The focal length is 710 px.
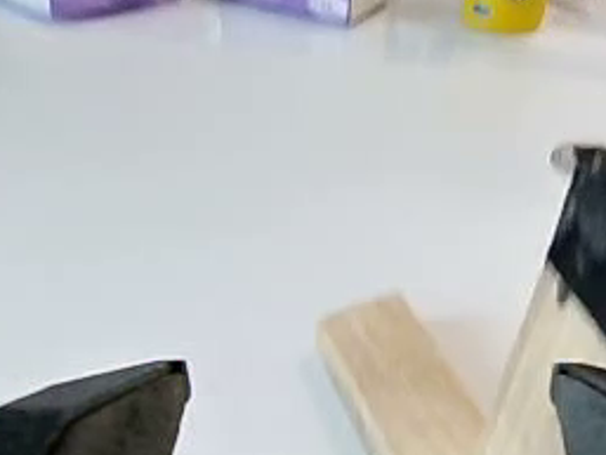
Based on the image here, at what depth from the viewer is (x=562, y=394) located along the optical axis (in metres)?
0.094

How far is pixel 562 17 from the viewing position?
0.647m

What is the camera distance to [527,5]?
59.4cm

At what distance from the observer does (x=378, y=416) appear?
0.217m

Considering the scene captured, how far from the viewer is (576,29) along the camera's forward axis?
2.029 ft

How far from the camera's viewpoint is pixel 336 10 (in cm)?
59.3

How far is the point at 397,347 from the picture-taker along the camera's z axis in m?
0.243
